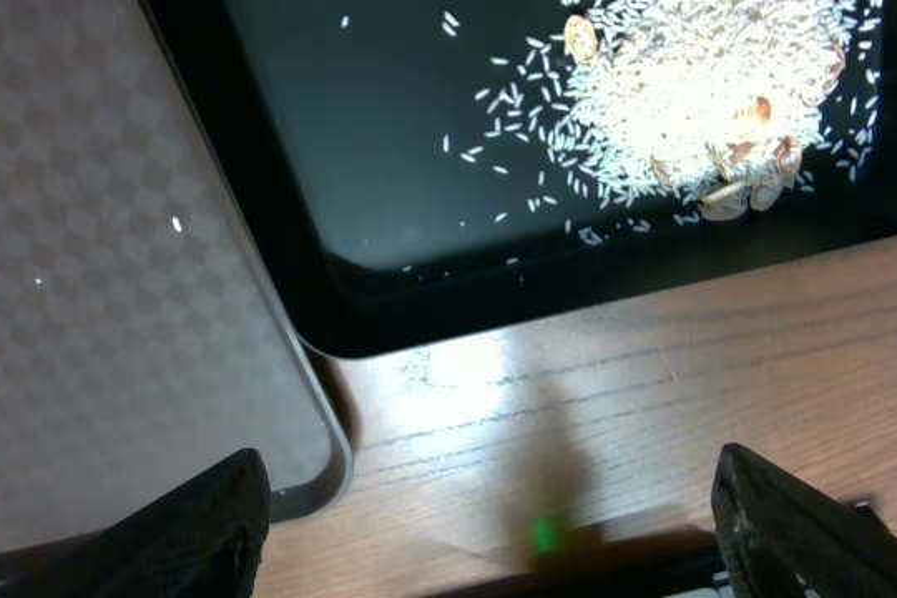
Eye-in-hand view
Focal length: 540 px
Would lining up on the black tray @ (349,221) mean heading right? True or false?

False

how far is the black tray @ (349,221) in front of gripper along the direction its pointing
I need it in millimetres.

167

